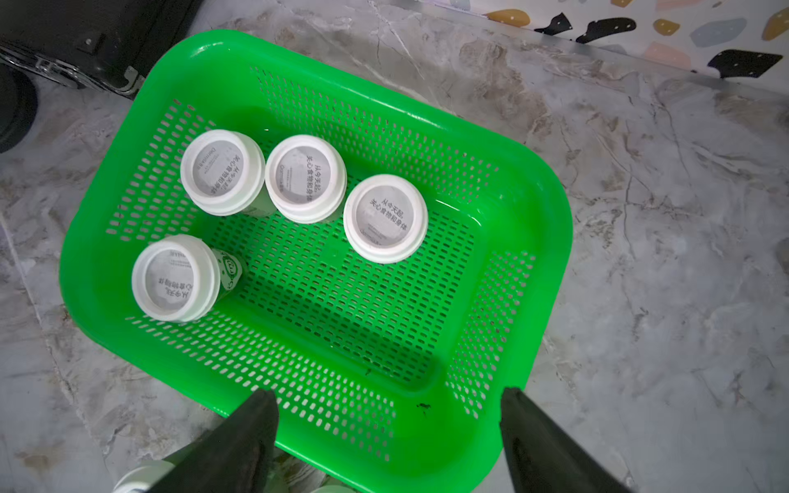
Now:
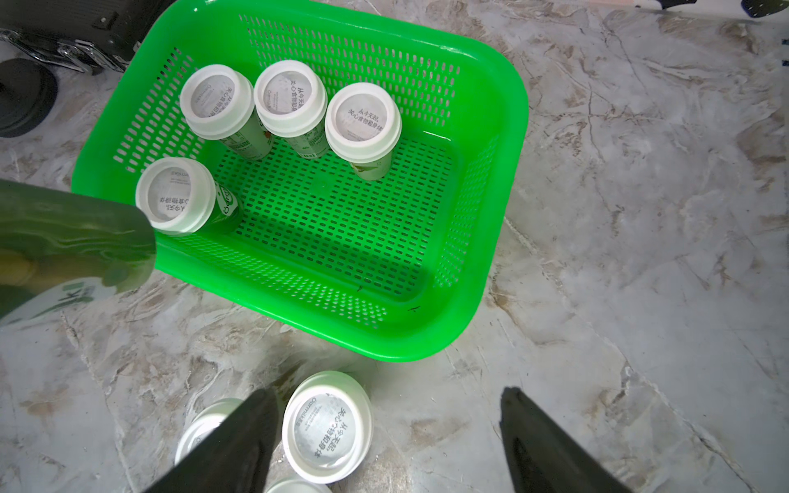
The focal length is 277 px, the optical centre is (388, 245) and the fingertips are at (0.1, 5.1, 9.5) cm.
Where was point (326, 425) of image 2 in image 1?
out of view
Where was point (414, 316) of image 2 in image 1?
[426, 427]
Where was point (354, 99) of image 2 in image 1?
[377, 190]
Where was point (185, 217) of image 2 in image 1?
[188, 308]
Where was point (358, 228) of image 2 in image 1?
[370, 306]
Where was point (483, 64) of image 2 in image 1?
[528, 172]
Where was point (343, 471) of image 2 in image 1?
out of view
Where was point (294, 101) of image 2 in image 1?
[310, 181]
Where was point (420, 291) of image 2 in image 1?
[430, 382]
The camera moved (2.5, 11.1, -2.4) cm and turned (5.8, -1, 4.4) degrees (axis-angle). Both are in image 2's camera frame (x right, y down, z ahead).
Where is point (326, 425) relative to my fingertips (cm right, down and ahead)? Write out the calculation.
Match in image 1: out of view, so can't triangulate
Depth ≈ 22.0 cm
Right of the camera ≈ -5.0 cm
Down from the camera ≈ 13.4 cm
Offset = (right, down, depth) - fingertips = (-5.0, 13.4, 22.0) - (0.1, 5.1, 9.5) = (-5.1, 8.3, 12.5) cm
Would closing now pinch that exact spot? no
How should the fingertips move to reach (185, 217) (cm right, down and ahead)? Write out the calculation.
Match in image 1: (188, 308)
Lens distortion: small
Without the rotation = (188, 308) rotated by (-5.8, 1, -4.4) degrees = (196, 353)
Parallax in y = 353 - 217 = 136 px
Pixels from centre = 353 - 245 = 108 px
Depth = (focal length * move down - pixels from centre * move ahead) / parallax = (277 * 11.1 - 108 * (-2.4)) / 136 = (3074.7 - (-259.2)) / 136 = 3333.9 / 136 = 24.5 cm
Right of the camera ≈ -18.0 cm
Down from the camera ≈ -2.2 cm
Offset = (right, down, depth) - fingertips = (-18.0, -2.2, 24.5) - (0.1, 5.1, 9.5) = (-18.1, -7.3, 15.0) cm
Would closing now pinch that exact spot? no
